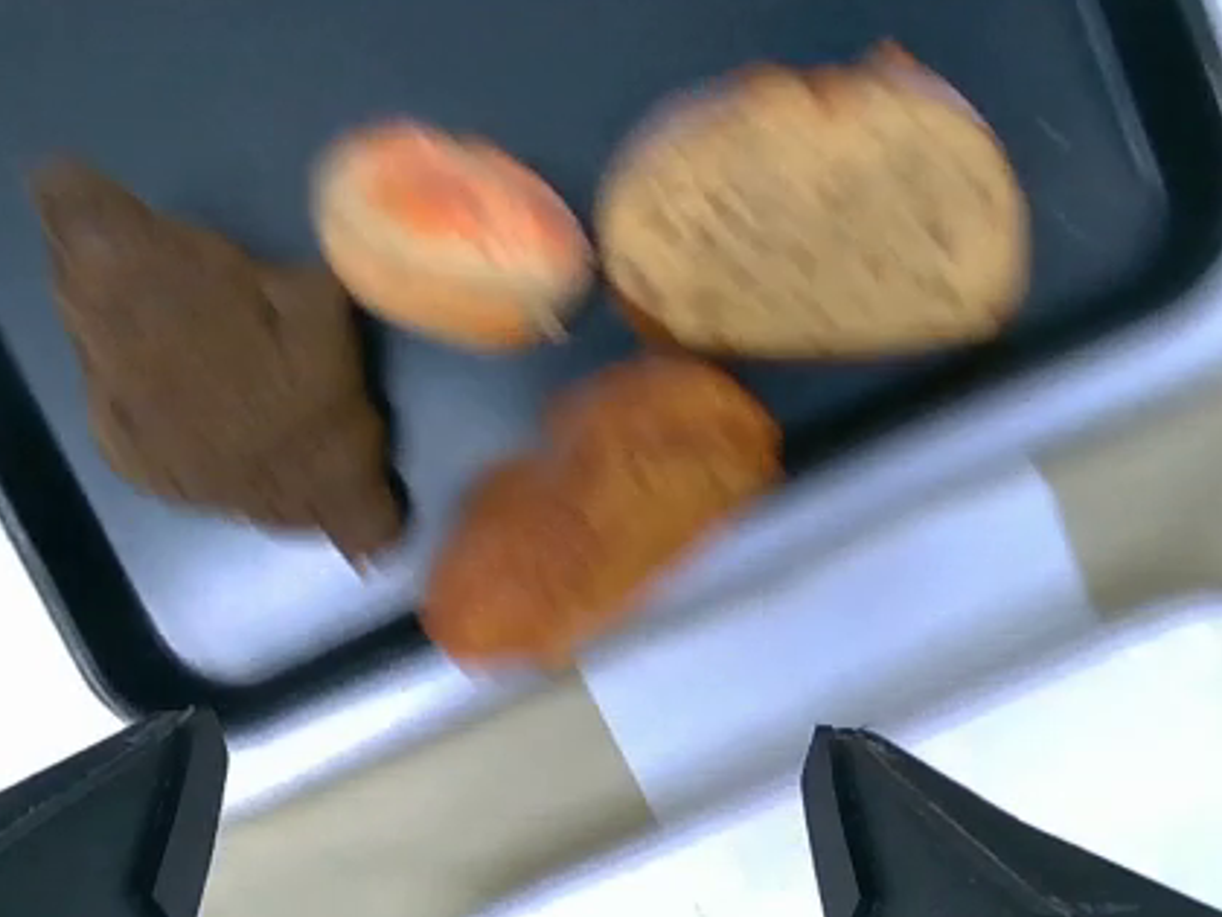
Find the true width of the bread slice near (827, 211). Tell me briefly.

The bread slice near (827, 211) has a width of 0.108 meters.

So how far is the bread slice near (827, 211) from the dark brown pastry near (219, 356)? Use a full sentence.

The real-world distance between the bread slice near (827, 211) and the dark brown pastry near (219, 356) is approximately 0.158 meters.

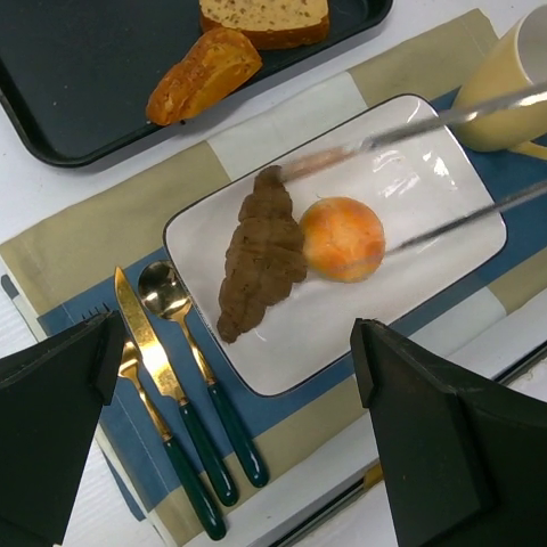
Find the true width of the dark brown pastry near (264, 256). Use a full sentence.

The dark brown pastry near (264, 256) has a width of 0.055 meters.

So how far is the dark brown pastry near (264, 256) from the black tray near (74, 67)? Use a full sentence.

The real-world distance between the dark brown pastry near (264, 256) and the black tray near (74, 67) is approximately 0.234 meters.

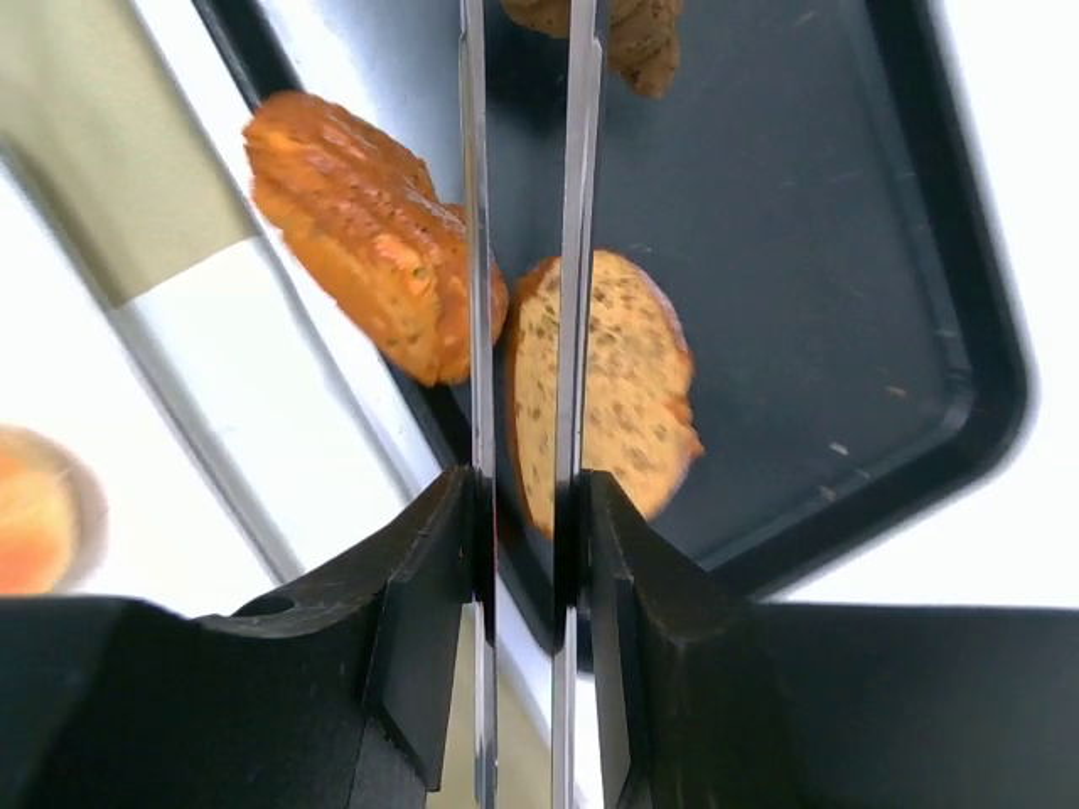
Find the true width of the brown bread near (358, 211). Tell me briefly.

The brown bread near (358, 211) has a width of 0.050 meters.

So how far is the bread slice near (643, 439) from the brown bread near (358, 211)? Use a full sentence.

The real-world distance between the bread slice near (643, 439) and the brown bread near (358, 211) is approximately 0.129 meters.

